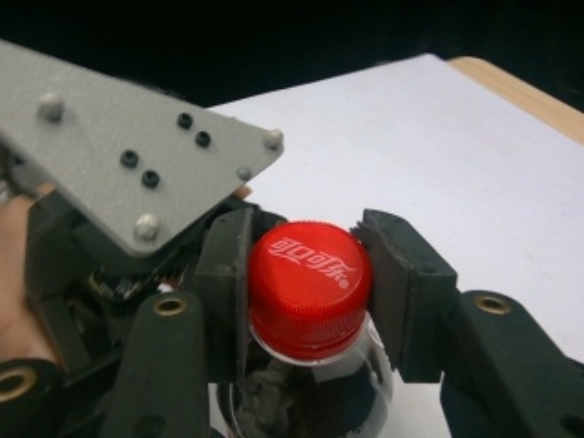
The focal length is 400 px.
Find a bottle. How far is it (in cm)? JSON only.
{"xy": [312, 391], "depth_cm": 10.4}
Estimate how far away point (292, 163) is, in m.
0.420
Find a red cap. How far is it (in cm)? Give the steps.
Position in the image: (311, 267)
Edges: (310, 223), (310, 360)
Apparent span = 360 - 223 = 137 px
Real span ≈ 3.3 cm
Distance from the camera = focal length * real span / apparent span = 400 * 3.3 / 137 = 9.6 cm
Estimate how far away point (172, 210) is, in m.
0.106
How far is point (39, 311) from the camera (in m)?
0.137
